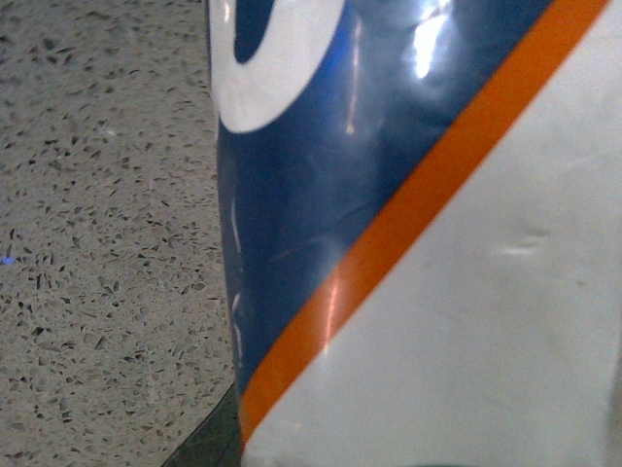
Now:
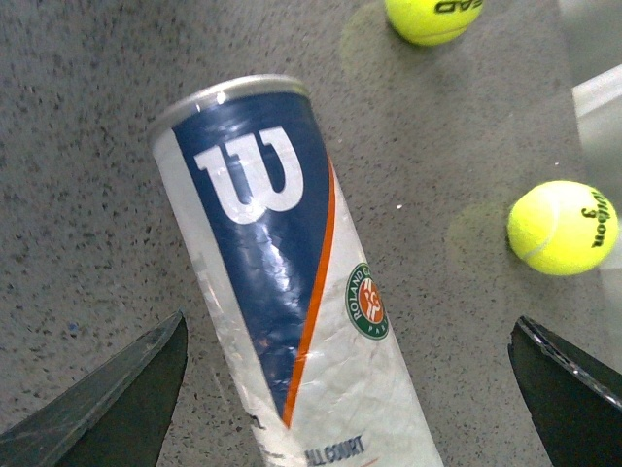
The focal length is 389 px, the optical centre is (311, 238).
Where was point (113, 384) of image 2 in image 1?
on the gripper
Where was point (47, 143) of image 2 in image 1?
out of view
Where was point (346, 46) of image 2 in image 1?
out of view
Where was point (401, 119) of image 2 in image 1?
out of view
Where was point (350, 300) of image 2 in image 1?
moved
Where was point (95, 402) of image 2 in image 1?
on the gripper
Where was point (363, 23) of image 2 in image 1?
out of view
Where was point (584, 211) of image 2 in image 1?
out of view
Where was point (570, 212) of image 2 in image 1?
out of view
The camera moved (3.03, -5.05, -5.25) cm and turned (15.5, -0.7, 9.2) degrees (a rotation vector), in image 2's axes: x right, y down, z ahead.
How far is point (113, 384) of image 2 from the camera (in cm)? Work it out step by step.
Same point in image 1: it moves with the camera, so can't triangulate
Depth ≈ 7.2 cm
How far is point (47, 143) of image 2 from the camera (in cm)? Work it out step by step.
Same point in image 1: out of view, so can't triangulate
Depth ≈ 17.1 cm
